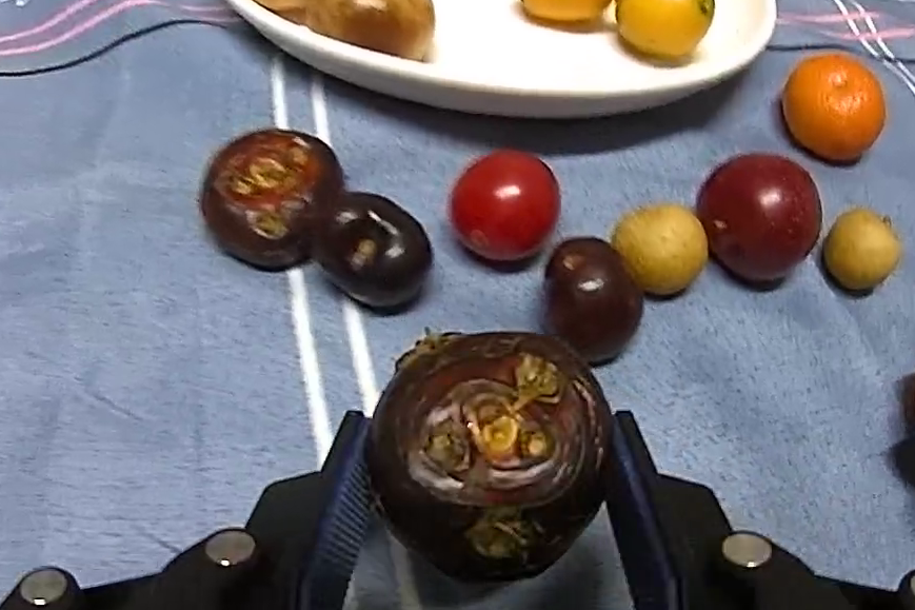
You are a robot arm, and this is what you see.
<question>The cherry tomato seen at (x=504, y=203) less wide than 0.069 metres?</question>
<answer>Yes.</answer>
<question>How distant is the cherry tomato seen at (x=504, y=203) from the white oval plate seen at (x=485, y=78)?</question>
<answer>About 0.040 metres.</answer>
